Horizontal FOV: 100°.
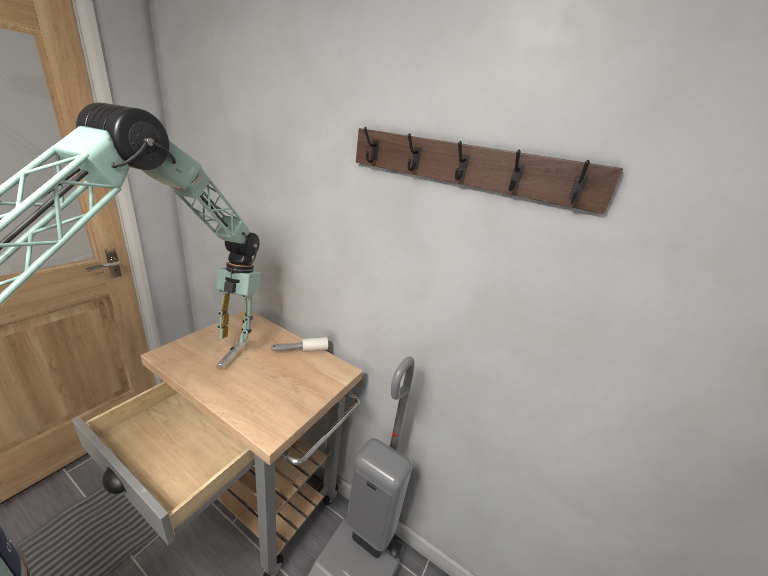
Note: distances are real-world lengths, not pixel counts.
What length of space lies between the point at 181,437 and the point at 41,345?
2.950ft

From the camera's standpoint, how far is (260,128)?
121.7cm

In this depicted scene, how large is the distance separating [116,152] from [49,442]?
5.602 feet

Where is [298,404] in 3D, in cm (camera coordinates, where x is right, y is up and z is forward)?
(-28.2, -38.4, 107.1)

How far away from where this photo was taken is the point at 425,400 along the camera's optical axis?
1.215 meters

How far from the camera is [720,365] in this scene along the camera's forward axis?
2.401 feet

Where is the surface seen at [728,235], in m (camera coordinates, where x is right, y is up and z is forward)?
(0.700, 0.107, 0.660)

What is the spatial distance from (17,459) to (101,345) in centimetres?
56.5

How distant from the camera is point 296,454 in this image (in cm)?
136.4

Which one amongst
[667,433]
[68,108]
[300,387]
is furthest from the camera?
[68,108]

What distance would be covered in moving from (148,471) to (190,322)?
3.795 ft

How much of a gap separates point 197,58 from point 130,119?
878 mm

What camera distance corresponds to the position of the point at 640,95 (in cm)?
66.3

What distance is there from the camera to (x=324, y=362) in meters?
1.275

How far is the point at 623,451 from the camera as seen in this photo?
0.901 m

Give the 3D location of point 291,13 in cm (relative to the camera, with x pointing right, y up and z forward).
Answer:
(-28.6, 85.0, 100.6)

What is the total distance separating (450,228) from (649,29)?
561 mm

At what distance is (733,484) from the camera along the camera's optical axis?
0.790m

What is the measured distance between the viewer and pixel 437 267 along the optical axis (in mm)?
1019

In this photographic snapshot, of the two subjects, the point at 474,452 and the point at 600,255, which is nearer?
the point at 600,255

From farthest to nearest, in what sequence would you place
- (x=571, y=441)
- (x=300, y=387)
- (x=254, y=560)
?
1. (x=254, y=560)
2. (x=300, y=387)
3. (x=571, y=441)

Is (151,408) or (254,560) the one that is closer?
(151,408)
